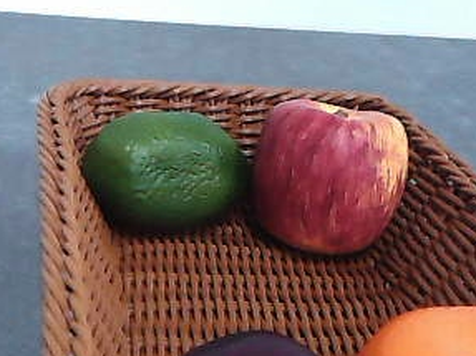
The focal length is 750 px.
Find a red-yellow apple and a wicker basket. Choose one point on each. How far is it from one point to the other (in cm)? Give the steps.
Red-yellow apple: at (330, 163), depth: about 33.1 cm
Wicker basket: at (131, 302), depth: about 33.0 cm
Offset in the image plane: about 10.7 cm
Depth offset = 33.1 - 33.0 = 0.1 cm
Total distance = sqrt(offset in the image plane^2 + depth offset^2) = sqrt(10.7^2 + 0.1^2) = 10.7 cm
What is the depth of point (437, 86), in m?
0.638
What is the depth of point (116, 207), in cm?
35.3
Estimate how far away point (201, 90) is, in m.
0.403
